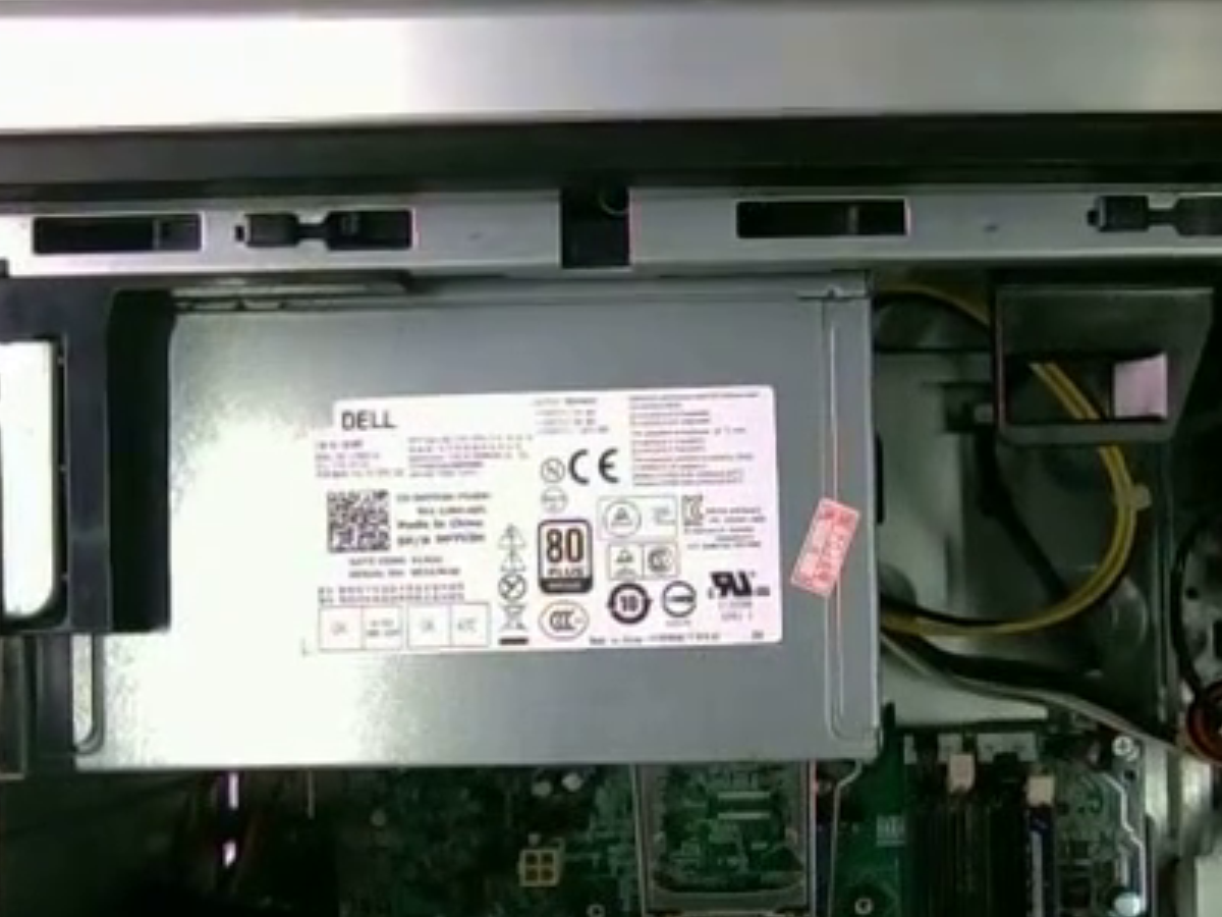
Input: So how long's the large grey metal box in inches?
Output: 4.6
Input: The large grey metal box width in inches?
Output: 3.1
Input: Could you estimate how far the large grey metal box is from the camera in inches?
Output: 7.8
